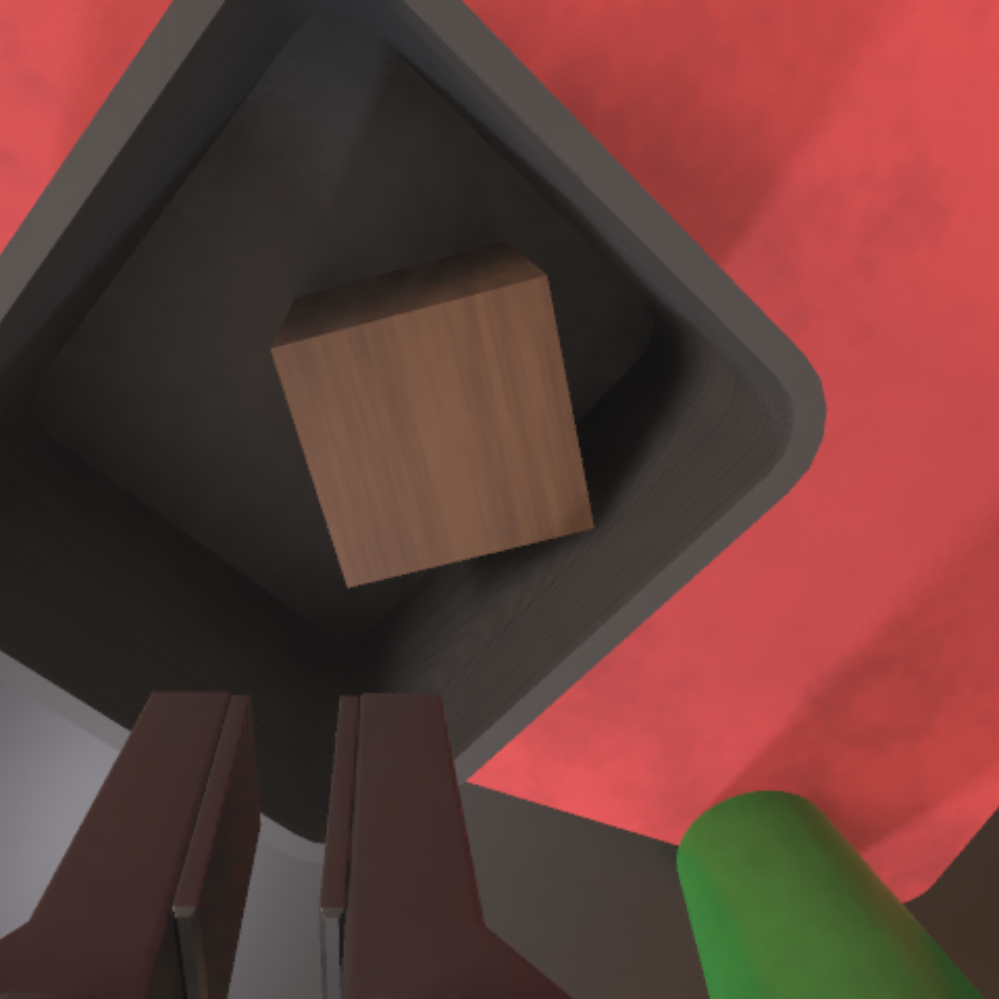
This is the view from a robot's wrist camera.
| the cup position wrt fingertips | 125 mm to the right, 144 mm down, 105 mm forward |
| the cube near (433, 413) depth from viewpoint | 178 mm |
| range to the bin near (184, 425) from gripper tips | 159 mm |
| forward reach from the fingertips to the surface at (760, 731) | 157 mm |
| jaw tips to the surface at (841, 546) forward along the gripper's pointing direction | 158 mm |
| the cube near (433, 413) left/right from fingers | 18 mm to the right |
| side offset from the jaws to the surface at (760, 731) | 130 mm to the right |
